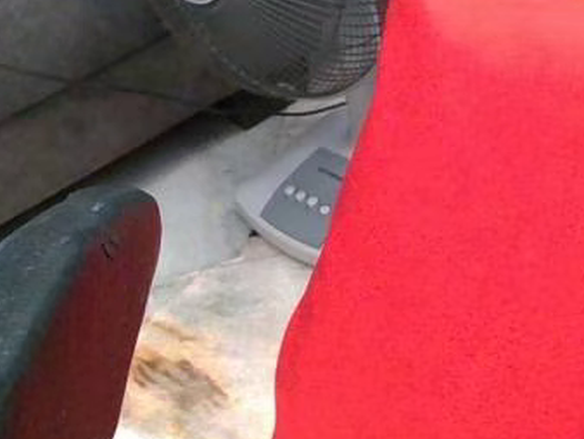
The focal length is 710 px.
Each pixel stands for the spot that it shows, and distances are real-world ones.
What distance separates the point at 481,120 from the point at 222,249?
610 mm

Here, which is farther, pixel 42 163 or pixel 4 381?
pixel 42 163

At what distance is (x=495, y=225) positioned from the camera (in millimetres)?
292

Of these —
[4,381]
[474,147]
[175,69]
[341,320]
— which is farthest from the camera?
[175,69]

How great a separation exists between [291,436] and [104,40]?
0.530 metres

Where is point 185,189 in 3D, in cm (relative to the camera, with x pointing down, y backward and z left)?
(-4.3, -97.0, 14.4)

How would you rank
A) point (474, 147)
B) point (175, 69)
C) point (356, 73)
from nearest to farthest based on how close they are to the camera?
1. point (474, 147)
2. point (356, 73)
3. point (175, 69)

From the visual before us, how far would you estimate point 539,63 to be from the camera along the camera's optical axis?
0.282 m

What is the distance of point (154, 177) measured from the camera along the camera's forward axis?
0.999 m

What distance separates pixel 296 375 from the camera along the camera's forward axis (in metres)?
0.390

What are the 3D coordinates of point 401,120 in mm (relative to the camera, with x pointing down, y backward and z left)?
(-48, -338, -53)

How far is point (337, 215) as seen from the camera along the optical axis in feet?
1.227

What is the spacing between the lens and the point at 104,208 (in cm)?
8.8

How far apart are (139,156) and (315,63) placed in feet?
1.637

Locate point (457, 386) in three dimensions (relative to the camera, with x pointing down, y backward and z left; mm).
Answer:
(72, -305, -71)

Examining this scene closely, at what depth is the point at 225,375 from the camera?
75.8 cm

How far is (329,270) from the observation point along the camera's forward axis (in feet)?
1.222

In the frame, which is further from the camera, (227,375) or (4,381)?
(227,375)

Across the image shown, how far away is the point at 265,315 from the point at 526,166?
54.9 centimetres

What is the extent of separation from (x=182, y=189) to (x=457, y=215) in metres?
0.701

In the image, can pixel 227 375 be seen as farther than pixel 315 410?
Yes

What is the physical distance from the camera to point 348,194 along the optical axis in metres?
0.368

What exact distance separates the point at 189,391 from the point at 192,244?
20.6cm
